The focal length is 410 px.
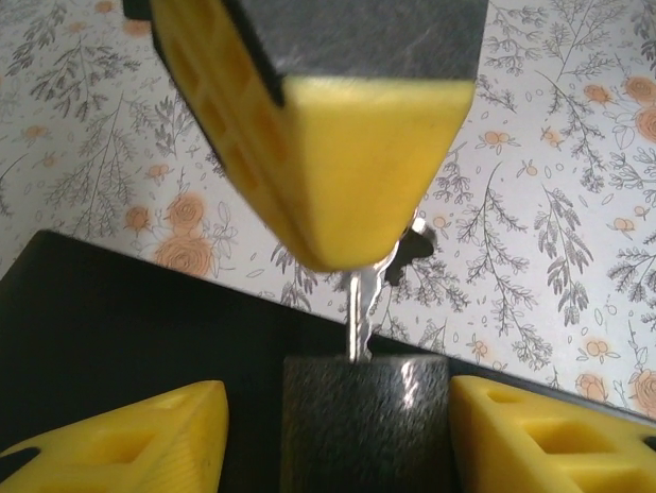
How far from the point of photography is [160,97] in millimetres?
381

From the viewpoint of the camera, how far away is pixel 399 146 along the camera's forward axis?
0.07m

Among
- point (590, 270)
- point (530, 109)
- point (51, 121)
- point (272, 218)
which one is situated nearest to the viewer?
point (272, 218)

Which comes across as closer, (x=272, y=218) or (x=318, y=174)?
(x=318, y=174)

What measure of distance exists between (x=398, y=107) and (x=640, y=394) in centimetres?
28.6

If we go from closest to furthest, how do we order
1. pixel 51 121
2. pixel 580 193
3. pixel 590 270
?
pixel 590 270
pixel 580 193
pixel 51 121

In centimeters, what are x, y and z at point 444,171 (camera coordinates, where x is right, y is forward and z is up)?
(9.3, 33.0, 6.0)

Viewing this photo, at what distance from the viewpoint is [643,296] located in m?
0.28

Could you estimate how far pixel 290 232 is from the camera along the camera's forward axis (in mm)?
82

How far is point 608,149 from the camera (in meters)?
0.33

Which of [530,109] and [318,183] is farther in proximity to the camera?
[530,109]

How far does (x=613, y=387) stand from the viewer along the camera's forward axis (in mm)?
255

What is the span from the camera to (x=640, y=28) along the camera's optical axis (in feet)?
1.26

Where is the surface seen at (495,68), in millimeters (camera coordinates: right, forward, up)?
(152, 373, 162)

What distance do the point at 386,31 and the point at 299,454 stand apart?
7.3 cm

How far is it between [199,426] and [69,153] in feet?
1.19

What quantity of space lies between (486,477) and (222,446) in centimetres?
5.7

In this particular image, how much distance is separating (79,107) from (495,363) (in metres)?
0.41

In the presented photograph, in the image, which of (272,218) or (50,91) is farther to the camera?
(50,91)

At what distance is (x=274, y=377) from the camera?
0.339 ft

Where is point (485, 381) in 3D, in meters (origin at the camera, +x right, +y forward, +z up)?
(0.033, 0.086, -0.028)

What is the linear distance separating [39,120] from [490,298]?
417mm

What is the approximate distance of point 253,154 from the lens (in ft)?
0.25
